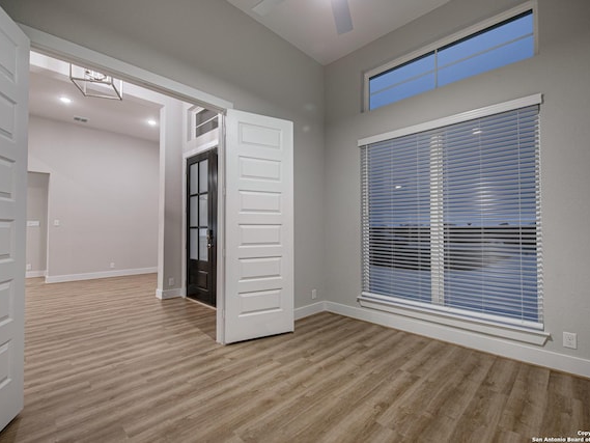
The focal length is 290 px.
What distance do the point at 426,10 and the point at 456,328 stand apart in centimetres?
342

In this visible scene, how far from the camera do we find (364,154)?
12.4ft

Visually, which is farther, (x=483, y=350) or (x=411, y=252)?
(x=411, y=252)

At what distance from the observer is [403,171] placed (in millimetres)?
3395

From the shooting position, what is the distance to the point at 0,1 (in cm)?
177

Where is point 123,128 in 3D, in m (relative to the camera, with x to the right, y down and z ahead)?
(-3.98, -2.17, 6.58)

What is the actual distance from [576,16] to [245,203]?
3.25 metres

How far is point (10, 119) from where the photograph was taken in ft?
5.49

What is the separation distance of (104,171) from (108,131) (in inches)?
38.6

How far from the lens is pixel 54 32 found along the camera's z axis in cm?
196

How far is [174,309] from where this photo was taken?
413 centimetres

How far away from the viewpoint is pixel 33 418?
1.72m

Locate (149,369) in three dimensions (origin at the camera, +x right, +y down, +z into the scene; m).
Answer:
(-1.21, 1.23, 2.36)

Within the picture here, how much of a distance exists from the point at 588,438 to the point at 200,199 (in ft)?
15.5

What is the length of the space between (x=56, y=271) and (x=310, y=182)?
594 centimetres

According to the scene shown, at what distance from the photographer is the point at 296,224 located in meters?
3.80

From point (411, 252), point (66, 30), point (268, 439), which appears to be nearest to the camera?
point (268, 439)

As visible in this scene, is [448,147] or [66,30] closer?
[66,30]

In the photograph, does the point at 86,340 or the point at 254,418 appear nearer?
the point at 254,418

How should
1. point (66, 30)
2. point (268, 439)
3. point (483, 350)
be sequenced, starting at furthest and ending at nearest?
point (483, 350) → point (66, 30) → point (268, 439)

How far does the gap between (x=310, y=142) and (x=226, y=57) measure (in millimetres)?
1500

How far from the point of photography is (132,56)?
2346 millimetres

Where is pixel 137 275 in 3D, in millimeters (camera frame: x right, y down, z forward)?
(-3954, 1351, 7099)
